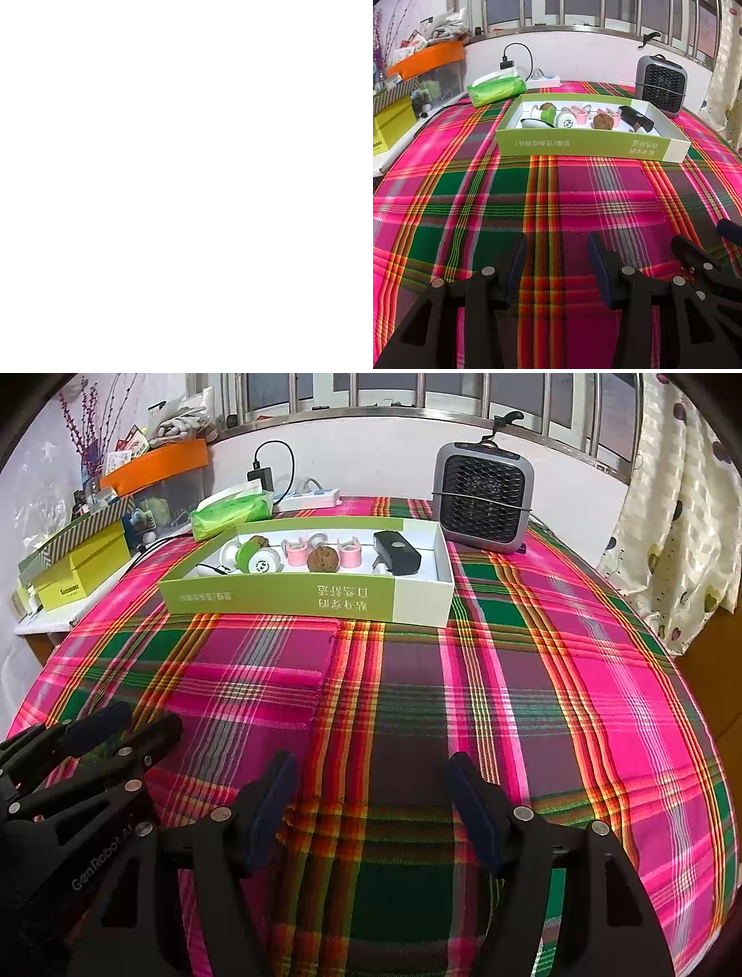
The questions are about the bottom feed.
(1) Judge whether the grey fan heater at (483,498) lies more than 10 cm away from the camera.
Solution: Yes
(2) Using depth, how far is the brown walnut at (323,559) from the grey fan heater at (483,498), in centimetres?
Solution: ~19.5 cm
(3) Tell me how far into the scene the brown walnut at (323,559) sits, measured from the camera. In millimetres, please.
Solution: ~224 mm
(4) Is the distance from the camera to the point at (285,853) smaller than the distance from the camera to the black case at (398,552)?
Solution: Yes
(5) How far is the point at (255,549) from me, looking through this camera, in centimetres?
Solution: ~24.0 cm
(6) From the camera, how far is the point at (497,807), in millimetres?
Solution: ~75 mm
